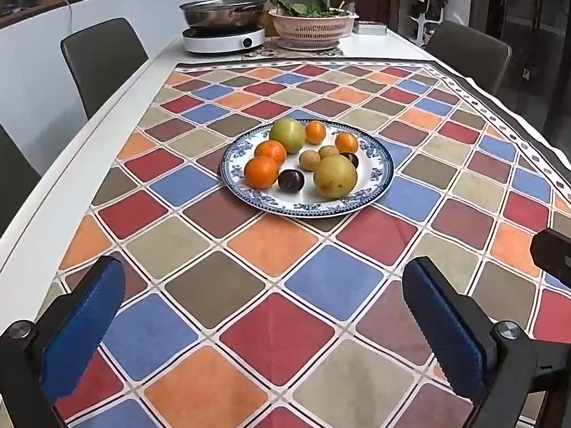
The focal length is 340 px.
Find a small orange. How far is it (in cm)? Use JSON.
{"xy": [260, 173], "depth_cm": 37.9}
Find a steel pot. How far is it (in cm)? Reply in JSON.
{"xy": [235, 12], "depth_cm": 84.1}
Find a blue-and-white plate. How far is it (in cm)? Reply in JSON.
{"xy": [376, 170], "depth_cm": 40.6}
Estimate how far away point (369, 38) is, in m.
1.10
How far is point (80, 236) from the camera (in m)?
0.34
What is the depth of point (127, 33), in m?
1.05
